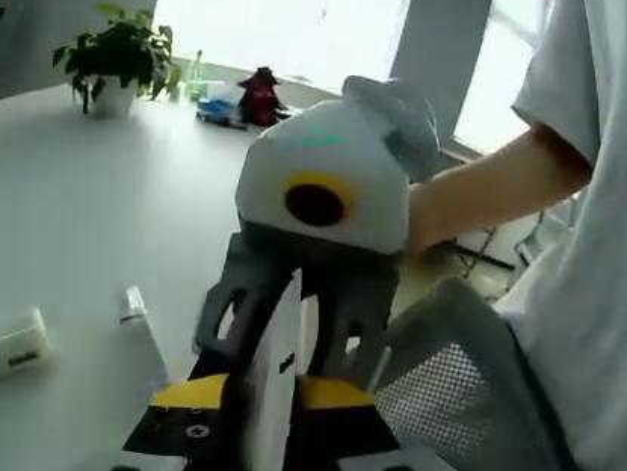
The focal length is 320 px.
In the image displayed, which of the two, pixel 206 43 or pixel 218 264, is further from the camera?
pixel 206 43

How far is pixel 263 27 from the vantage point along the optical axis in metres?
1.936

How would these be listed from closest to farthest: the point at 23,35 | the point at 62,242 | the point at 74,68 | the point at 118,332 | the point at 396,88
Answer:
1. the point at 396,88
2. the point at 118,332
3. the point at 62,242
4. the point at 74,68
5. the point at 23,35

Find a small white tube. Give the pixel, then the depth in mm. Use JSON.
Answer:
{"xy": [141, 329], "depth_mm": 226}

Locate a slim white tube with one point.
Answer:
(269, 420)

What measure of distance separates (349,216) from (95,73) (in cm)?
89.1

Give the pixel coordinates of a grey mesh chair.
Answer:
(481, 412)

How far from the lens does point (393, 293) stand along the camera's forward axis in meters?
0.154

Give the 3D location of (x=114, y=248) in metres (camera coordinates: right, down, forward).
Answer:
(-0.236, 0.016, 0.330)

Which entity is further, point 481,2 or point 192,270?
point 481,2

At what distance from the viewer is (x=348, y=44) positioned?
203.1 cm

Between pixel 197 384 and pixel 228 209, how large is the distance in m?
0.425

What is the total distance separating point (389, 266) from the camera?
156 mm

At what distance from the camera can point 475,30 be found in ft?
6.263

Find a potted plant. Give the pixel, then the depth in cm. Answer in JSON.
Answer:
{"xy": [118, 58], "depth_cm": 64.5}

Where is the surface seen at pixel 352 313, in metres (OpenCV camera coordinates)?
(0.019, 0.036, 0.145)

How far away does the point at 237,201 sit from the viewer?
0.140m

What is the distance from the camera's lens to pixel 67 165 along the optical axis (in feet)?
1.479

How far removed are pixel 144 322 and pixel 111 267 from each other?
113mm

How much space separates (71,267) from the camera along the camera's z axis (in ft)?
0.907

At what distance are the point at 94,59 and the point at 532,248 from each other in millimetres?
2336
